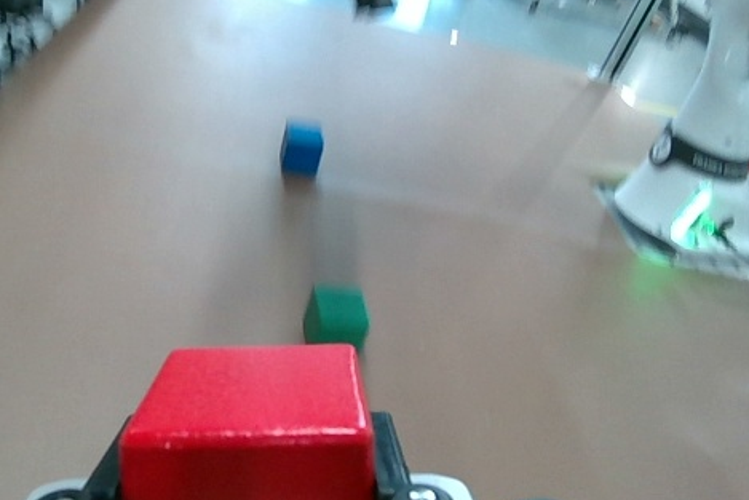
the blue cube at (301, 147) long side: 7.6 cm
breadth of the blue cube at (301, 147): 5.4 cm
the red block at (246, 462) ↔ the green cube at (337, 315) distance: 46.5 cm
depth reading for the green cube at (337, 315): 58.2 cm
